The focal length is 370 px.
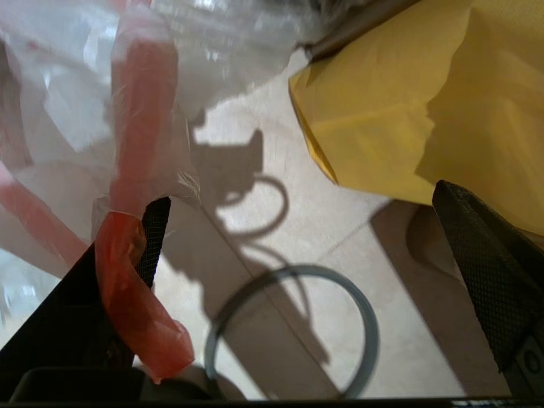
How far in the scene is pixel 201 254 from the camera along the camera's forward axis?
460mm

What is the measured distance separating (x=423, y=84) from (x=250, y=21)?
0.161 metres

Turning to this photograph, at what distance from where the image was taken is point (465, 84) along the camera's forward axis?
9.55 inches

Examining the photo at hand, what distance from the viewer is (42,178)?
0.374 meters

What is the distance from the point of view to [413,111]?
0.300 m

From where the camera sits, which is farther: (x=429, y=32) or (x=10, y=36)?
(x=10, y=36)

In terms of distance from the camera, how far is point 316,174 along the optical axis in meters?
0.488

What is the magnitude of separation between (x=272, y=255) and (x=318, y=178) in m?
0.120

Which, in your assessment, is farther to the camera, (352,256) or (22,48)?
(352,256)

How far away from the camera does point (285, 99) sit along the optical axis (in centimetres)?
45.9

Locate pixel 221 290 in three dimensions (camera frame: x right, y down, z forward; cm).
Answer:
(-6.6, 11.3, 47.6)

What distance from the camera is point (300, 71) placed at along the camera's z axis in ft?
1.490

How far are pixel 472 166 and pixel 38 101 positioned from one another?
0.426 metres

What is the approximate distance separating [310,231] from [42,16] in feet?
1.232

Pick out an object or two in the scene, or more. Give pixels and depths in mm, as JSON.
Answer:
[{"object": "full trash bag", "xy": [24, 142], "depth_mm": 371}, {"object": "yellow fabric tote", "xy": [476, 102], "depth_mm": 253}]

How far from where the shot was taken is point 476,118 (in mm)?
268

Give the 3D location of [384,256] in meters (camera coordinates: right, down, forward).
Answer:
(0.166, 0.078, 0.540)

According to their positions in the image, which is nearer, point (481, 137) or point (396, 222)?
point (481, 137)
